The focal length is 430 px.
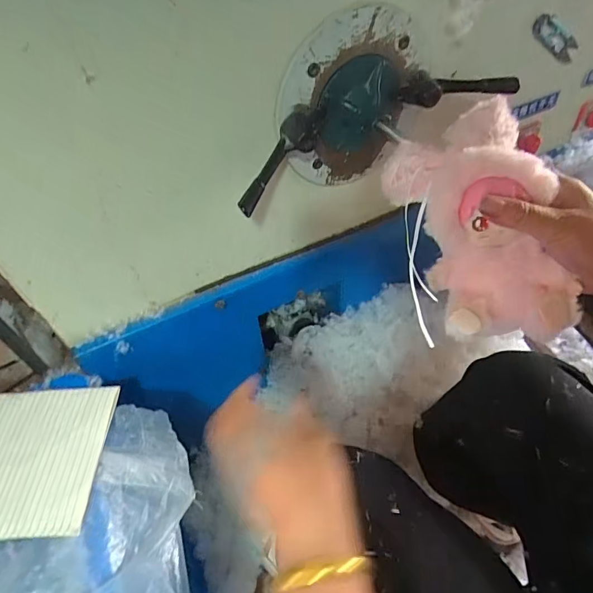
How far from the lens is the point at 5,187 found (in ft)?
1.30

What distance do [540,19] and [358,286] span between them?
17.05 inches

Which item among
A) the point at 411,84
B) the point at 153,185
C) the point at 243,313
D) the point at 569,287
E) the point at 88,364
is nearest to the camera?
the point at 569,287

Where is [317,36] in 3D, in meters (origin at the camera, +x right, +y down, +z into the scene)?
(0.021, -0.263, 0.437)

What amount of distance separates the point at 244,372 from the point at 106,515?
30.9 centimetres

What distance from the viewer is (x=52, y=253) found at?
0.46 metres

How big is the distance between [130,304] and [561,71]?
68.6 cm

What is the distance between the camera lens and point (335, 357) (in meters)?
0.73

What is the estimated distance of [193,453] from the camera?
83.5 cm

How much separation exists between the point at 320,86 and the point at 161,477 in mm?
479

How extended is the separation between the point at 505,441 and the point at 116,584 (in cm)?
41.5

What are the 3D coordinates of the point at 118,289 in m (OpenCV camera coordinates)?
(-0.219, -0.009, 0.535)

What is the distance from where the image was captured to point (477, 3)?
469 millimetres

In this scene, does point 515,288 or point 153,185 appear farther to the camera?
point 153,185

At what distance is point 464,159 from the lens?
1.152 ft

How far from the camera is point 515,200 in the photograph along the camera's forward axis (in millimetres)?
324

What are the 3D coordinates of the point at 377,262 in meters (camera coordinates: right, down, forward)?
(0.134, -0.057, 0.716)

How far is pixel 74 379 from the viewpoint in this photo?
569mm

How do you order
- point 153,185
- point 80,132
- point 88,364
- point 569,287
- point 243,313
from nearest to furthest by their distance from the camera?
point 569,287 < point 80,132 < point 153,185 < point 88,364 < point 243,313

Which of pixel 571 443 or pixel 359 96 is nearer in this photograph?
pixel 571 443

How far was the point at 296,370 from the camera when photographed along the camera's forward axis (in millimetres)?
743

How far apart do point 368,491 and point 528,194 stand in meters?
0.31
